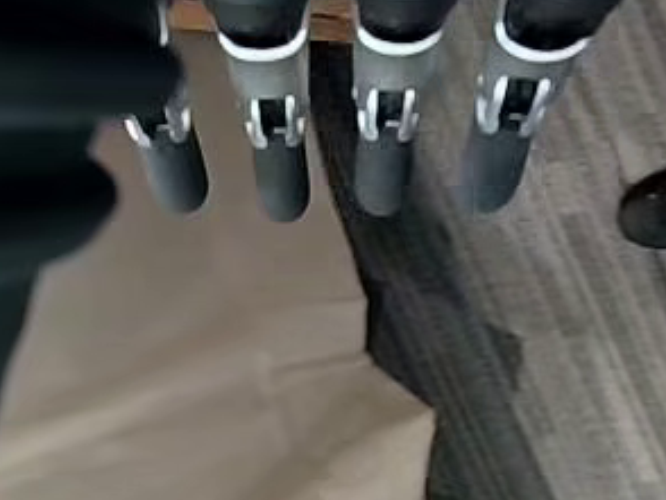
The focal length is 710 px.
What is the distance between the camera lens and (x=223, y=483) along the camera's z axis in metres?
0.358

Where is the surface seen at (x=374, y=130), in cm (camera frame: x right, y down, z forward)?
(0.9, -2.6, 16.4)

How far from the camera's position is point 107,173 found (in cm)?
6.7

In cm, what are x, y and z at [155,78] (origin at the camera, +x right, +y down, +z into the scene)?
(-1.6, -1.5, 6.4)

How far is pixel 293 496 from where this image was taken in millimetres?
383

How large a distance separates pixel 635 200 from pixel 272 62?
0.546m

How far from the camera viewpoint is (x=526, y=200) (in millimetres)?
675

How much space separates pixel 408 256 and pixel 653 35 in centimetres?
28.0

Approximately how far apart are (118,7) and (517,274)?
0.665m

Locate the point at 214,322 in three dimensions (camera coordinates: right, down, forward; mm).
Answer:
(-66, 40, 392)

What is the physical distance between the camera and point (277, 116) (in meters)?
0.159

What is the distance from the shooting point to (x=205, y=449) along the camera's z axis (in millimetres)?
358

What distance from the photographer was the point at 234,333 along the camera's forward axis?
0.400 metres

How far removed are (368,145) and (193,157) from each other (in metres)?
0.041

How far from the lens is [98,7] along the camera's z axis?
0.057 metres

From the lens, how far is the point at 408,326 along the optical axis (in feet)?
2.472

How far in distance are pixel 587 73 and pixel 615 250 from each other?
154 millimetres
